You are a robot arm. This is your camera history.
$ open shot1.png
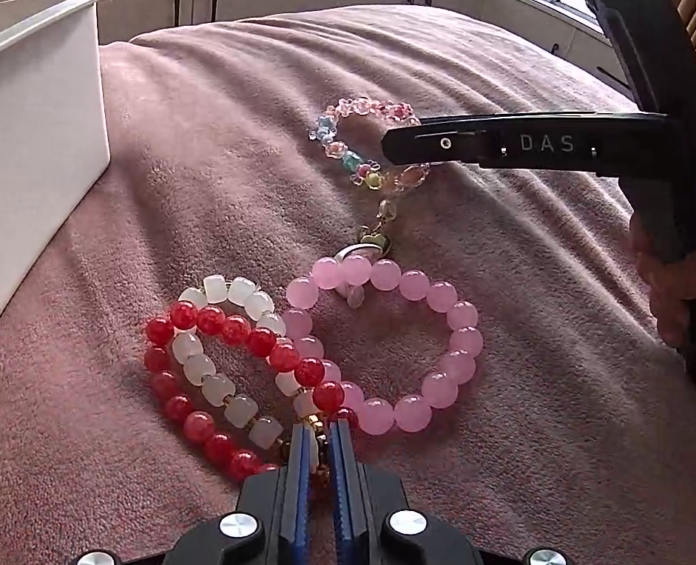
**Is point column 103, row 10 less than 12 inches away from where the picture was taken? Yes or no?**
no

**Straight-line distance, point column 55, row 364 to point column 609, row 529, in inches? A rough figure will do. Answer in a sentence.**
The real-world distance between point column 55, row 364 and point column 609, row 529 is approximately 8 inches.

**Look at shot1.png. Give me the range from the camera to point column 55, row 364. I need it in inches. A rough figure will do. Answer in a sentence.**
Point column 55, row 364 is at a depth of 5 inches.

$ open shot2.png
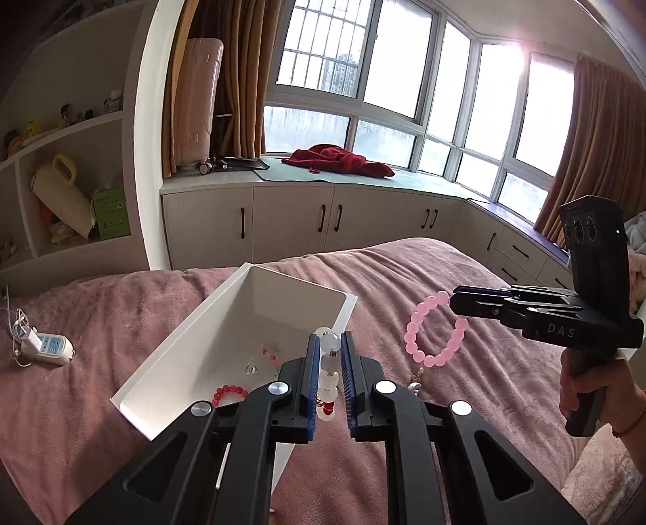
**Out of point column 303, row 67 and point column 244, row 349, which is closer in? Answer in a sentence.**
Of point column 303, row 67 and point column 244, row 349, the camera is closer to point column 244, row 349.

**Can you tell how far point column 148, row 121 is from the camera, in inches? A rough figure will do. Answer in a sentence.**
In camera coordinates, point column 148, row 121 has a depth of 17 inches.

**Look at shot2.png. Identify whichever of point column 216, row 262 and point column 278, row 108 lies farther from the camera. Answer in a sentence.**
Between point column 278, row 108 and point column 216, row 262, the one that lies farther from the camera is point column 278, row 108.

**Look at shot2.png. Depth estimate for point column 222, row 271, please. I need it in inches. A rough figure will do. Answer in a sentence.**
Point column 222, row 271 sits 20 inches from the camera.

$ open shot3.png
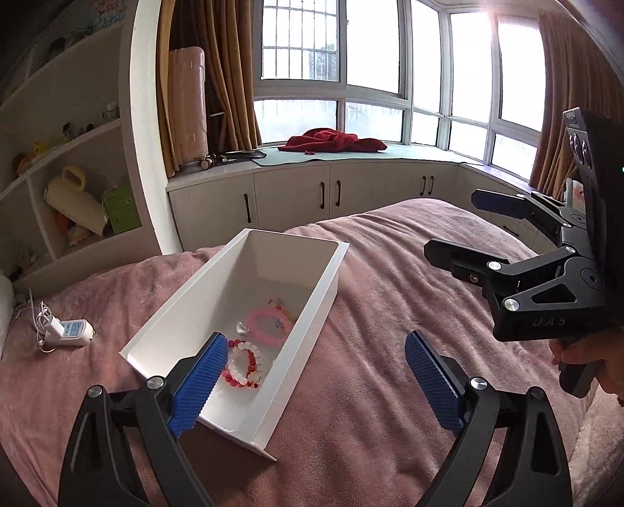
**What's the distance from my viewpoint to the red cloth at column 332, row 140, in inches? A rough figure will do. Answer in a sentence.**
Relative to the camera, the red cloth at column 332, row 140 sits at a depth of 47 inches.

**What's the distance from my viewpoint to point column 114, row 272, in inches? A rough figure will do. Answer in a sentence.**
Point column 114, row 272 is at a depth of 17 inches.

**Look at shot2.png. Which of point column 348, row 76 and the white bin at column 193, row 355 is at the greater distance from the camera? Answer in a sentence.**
As for point column 348, row 76 and the white bin at column 193, row 355, the farther away is point column 348, row 76.

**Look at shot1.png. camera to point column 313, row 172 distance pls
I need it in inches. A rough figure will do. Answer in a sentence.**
The camera is separated from point column 313, row 172 by 9 inches.

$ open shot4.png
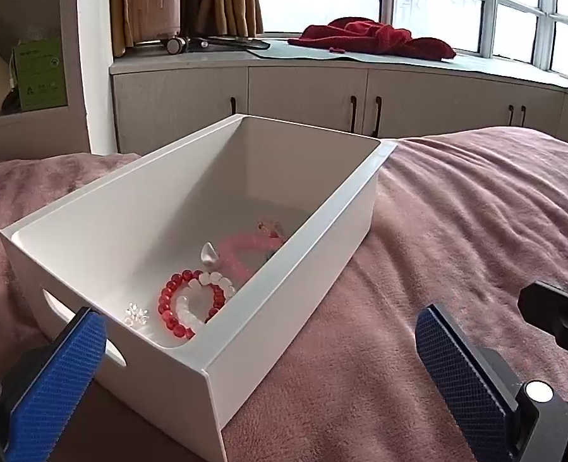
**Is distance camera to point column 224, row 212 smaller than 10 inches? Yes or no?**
no

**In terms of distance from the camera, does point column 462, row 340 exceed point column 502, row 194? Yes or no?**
no

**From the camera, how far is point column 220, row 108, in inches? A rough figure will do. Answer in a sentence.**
The range from the camera to point column 220, row 108 is 39 inches.

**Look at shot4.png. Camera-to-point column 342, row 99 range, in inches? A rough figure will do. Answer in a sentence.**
Judging by eye, point column 342, row 99 is 42 inches from the camera.

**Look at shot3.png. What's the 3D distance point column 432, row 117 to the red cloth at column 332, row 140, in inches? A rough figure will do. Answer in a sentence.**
The Euclidean distance from point column 432, row 117 to the red cloth at column 332, row 140 measures 57 inches.

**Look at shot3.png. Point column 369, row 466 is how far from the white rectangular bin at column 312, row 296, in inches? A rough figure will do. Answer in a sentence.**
As the crow flies, the white rectangular bin at column 312, row 296 to point column 369, row 466 is 8 inches.

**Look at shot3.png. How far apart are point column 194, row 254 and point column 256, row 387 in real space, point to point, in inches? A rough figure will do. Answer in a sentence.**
Point column 256, row 387 lies at a distance from point column 194, row 254 of about 15 inches.

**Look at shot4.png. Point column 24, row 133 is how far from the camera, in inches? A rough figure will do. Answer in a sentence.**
The camera is separated from point column 24, row 133 by 22 inches.

